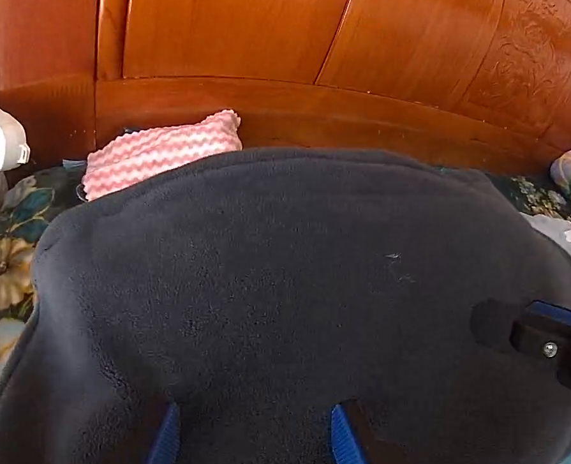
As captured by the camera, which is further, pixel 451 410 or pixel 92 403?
pixel 451 410

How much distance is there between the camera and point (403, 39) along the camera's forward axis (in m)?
0.507

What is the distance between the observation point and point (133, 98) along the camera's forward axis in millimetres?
446

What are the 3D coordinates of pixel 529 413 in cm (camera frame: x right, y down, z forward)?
(11.3, 7.5, 13.9)

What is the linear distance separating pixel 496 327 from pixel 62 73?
47.6 cm

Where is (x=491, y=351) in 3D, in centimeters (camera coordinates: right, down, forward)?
(9.5, 5.0, 15.6)

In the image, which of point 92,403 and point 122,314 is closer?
point 92,403

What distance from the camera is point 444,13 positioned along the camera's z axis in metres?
0.487

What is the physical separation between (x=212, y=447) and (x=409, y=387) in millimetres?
78

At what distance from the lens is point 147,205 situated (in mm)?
172

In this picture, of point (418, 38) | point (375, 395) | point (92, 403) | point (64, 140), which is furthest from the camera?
point (418, 38)

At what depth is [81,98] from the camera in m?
0.413

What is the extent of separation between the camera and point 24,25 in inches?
12.82

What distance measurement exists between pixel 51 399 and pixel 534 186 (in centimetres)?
101.3

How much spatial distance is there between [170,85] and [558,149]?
938 mm

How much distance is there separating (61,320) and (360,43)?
50.7 cm

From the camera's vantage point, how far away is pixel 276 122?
560 millimetres

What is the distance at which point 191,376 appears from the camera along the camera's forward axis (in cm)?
12.4

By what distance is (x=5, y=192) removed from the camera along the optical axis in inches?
15.47

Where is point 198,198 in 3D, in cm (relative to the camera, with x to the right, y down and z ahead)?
(-3.9, -1.6, 17.4)

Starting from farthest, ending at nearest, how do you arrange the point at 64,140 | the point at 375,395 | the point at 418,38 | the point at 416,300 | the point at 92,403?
the point at 418,38 → the point at 64,140 → the point at 416,300 → the point at 375,395 → the point at 92,403

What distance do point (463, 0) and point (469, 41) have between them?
0.074 metres

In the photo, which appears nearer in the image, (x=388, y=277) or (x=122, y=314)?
(x=122, y=314)
